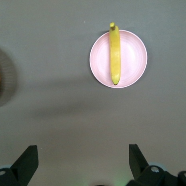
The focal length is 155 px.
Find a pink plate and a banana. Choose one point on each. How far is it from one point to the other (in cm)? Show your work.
Pink plate: at (134, 57), depth ≈ 54.5 cm
Banana: at (114, 53), depth ≈ 50.5 cm
Gap across the image ≈ 7.7 cm
Depth gap = 54.5 - 50.5 = 4.0 cm
Total distance = √(gap across the image² + depth gap²) = √(7.7² + 4.0²) = 8.7 cm
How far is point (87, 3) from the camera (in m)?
0.517
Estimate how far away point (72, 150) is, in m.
0.642
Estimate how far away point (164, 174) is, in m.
0.099
